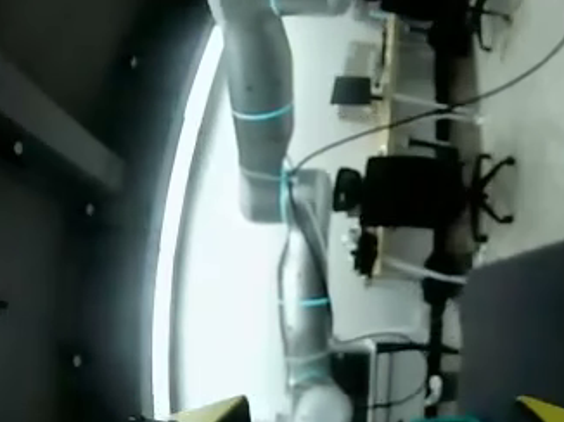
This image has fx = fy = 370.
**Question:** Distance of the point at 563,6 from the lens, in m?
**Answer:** 1.35

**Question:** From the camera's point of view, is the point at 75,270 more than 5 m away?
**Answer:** no

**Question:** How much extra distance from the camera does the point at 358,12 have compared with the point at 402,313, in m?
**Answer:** 0.74

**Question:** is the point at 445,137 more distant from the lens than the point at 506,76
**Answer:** yes

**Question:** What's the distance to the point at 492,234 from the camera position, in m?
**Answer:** 2.15

